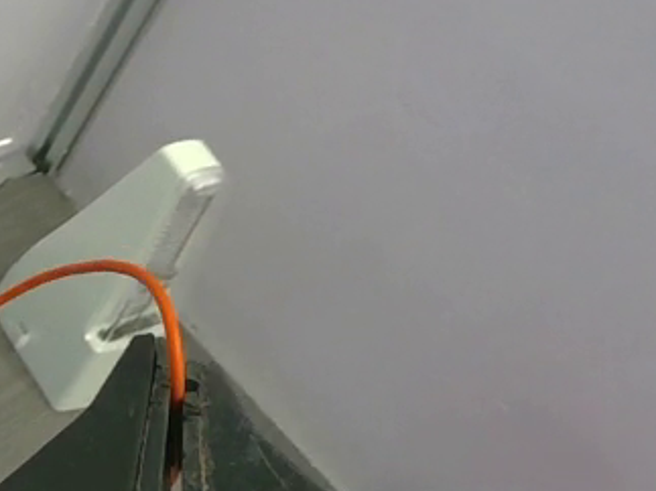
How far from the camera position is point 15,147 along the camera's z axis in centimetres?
73.2

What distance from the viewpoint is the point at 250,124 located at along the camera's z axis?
2.262ft

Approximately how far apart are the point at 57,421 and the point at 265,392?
0.746ft

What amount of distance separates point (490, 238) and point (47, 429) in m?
0.335

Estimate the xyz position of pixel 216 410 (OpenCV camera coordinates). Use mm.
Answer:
(-14, 21, 108)

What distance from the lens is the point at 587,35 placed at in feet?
1.863

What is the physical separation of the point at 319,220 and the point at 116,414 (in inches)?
23.10

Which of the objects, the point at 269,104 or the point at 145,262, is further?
the point at 269,104

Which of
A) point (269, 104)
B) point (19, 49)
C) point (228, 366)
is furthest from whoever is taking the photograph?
point (228, 366)

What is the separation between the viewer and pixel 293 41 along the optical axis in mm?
650

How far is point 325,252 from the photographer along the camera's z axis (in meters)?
0.699

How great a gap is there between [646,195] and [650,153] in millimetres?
27

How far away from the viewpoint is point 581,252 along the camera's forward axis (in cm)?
61.6

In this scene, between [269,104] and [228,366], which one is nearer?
[269,104]

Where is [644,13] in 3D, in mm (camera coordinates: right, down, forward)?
(183, -136, 551)

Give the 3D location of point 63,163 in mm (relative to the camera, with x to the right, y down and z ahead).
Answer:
(-242, -75, 777)

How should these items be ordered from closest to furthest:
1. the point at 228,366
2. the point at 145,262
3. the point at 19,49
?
the point at 145,262 → the point at 19,49 → the point at 228,366

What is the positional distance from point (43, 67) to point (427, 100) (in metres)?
0.296

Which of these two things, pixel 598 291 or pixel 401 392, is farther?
pixel 401 392

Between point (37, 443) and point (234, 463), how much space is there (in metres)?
0.519

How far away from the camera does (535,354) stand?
25.80 inches

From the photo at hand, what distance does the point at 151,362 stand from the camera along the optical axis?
133 mm

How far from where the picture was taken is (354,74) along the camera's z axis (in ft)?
2.097
